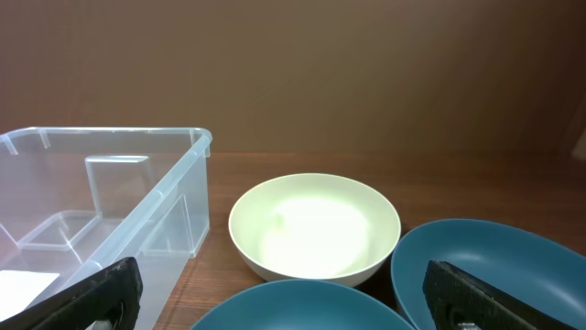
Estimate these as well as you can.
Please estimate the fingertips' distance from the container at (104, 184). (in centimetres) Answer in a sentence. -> Distance from the claw tips to the container at (104, 184) is estimated at 41.5 centimeters.
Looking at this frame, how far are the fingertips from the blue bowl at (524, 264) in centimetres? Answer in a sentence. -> Right now, the blue bowl at (524, 264) is 34.6 centimeters from the gripper tips.
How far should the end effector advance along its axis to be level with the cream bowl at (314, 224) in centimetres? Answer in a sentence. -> Along the gripper's pointing direction, the cream bowl at (314, 224) lies ahead of the fingertips by 27.2 centimeters.
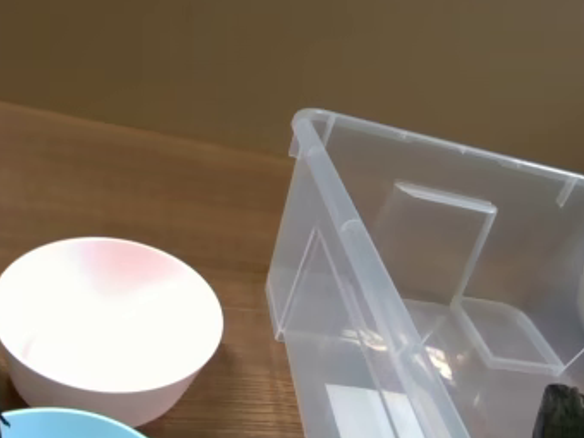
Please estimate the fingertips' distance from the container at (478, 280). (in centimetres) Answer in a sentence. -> Distance from the claw tips to the container at (478, 280) is estimated at 42.8 centimeters.
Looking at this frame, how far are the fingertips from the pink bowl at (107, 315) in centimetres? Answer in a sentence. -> Right now, the pink bowl at (107, 315) is 26.9 centimeters from the gripper tips.
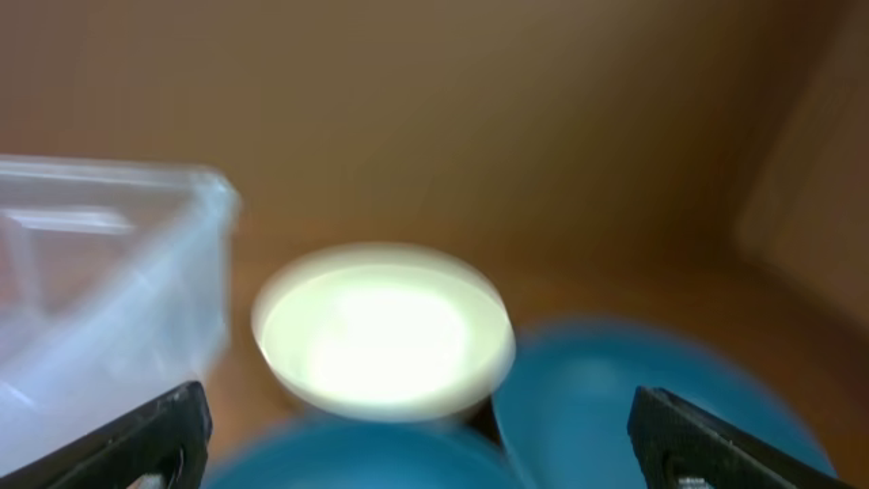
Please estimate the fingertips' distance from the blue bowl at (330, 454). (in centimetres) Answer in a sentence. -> Distance from the claw tips to the blue bowl at (330, 454) is estimated at 19.9 centimeters.
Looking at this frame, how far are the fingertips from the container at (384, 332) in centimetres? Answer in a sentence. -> Right now, the container at (384, 332) is 31.8 centimeters from the gripper tips.
